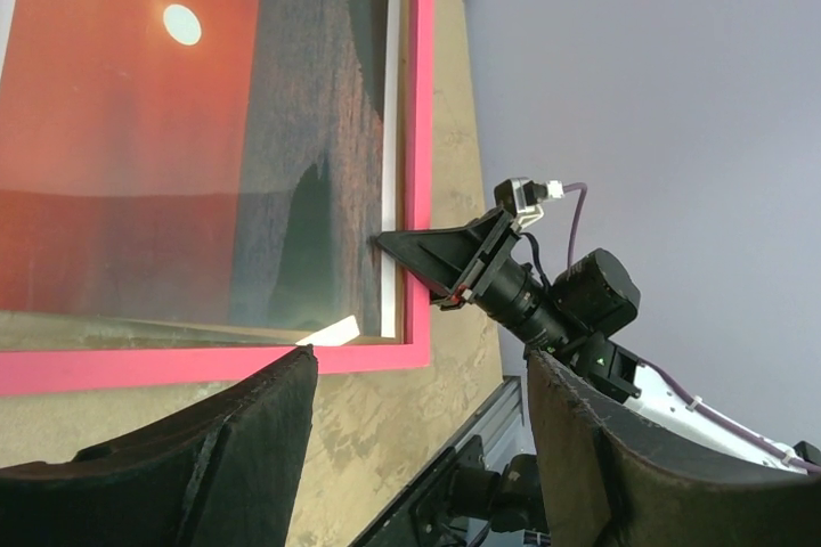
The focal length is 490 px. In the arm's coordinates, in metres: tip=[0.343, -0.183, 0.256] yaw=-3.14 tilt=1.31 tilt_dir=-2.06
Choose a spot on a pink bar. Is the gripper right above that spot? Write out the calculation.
Pink bar: pixel (2, 373)
Where the gripper would land: (51, 358)
Gap right in the picture ≈ -0.018 m
Gap up in the picture ≈ -0.007 m
Picture right, in the arm's axes = (cos(yaw), sin(yaw)) = (cos(-3.14), sin(-3.14)) = (-1.000, -0.002)
Picture up, in the arm's axes = (-sin(yaw), cos(yaw)) = (0.002, -1.000)
Move = gap right · picture right + gap up · picture up = -0.018 · (-1.000, -0.002) + (-0.007) · (0.002, -1.000) = (0.018, 0.007) m
New position = tip + move = (0.343, -0.183) + (0.018, 0.007) = (0.361, -0.176) m
Length of the move = √(0.018² + 0.007²) = 0.019 m
Lined up (within 0.02 m)? 0.019 < 0.02, so yes
